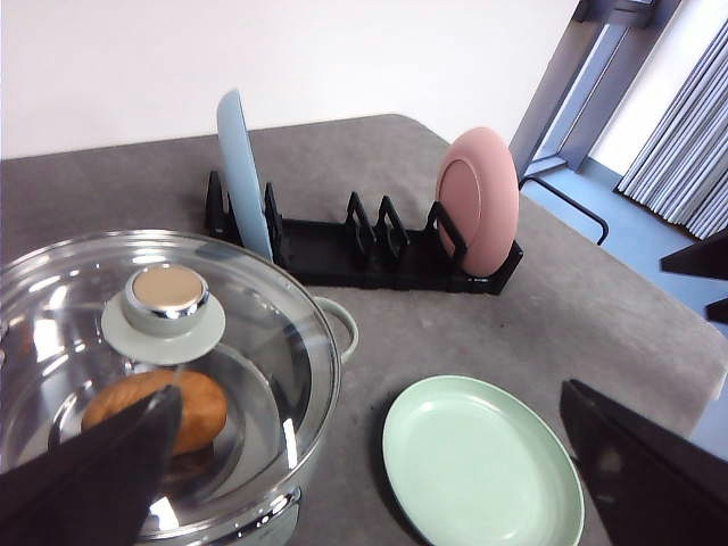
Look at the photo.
The depth of the spot at pixel (x=233, y=292) is forty-three centimetres.
For the spot at pixel (x=265, y=57) versus the spot at pixel (x=565, y=407), the deeper object is the spot at pixel (x=265, y=57).
The estimated distance from the spot at pixel (x=565, y=407) to the spot at pixel (x=233, y=292) is thirty-six centimetres.
From where the picture was taken, the spot at pixel (x=604, y=333) is about seventy-five centimetres away.
